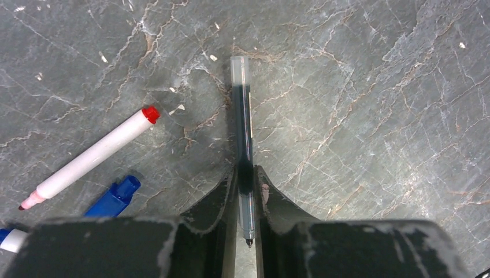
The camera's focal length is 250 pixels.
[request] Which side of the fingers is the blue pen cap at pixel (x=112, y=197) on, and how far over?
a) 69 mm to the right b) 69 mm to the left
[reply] b
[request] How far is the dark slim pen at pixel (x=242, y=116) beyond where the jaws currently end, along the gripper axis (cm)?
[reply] 1.4 cm
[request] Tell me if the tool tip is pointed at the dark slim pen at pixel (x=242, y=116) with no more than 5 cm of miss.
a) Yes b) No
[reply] a
